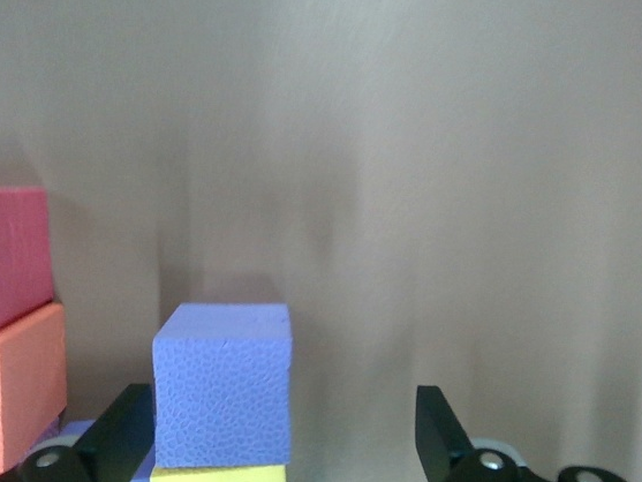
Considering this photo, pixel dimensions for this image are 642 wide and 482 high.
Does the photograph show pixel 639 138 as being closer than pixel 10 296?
No

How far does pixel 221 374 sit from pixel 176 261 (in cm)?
8.7

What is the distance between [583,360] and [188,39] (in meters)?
0.297

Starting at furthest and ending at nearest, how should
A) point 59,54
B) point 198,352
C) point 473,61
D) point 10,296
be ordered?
point 473,61 → point 59,54 → point 10,296 → point 198,352

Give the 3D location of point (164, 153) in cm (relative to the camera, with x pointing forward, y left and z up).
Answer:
(23.5, 8.3, 4.6)

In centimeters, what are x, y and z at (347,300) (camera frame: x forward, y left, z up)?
(25.6, -1.5, -3.4)

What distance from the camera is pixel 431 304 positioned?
262 millimetres

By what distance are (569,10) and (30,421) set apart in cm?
35.3

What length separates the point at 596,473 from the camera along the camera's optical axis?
0.097 meters

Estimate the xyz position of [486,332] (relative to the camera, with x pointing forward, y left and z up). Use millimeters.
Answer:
(269, -99, -55)

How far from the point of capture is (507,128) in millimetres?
255

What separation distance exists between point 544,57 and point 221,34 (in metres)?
0.179

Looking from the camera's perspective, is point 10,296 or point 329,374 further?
point 329,374

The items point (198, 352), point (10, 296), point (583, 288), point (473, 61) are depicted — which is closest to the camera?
point (198, 352)

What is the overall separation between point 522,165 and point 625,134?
6.6 centimetres

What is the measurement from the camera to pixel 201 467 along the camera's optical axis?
0.183m

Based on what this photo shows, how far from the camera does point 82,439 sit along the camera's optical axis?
116mm

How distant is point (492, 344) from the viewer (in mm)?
270

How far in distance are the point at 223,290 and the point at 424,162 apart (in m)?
0.133

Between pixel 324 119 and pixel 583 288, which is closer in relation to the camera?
pixel 324 119

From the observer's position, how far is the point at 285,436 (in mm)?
182

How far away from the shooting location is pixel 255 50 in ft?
0.769

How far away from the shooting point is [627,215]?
0.270 meters
